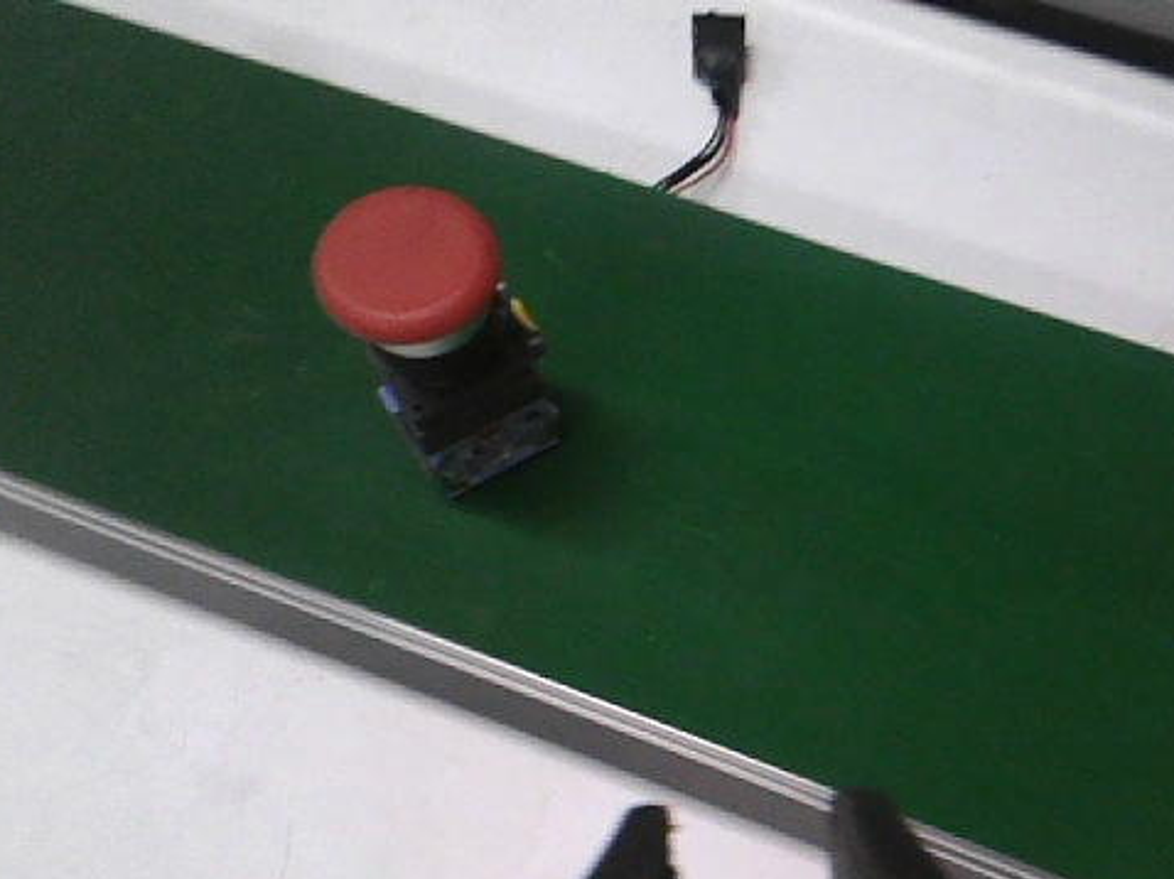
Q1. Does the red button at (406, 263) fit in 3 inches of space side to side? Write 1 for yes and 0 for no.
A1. 1

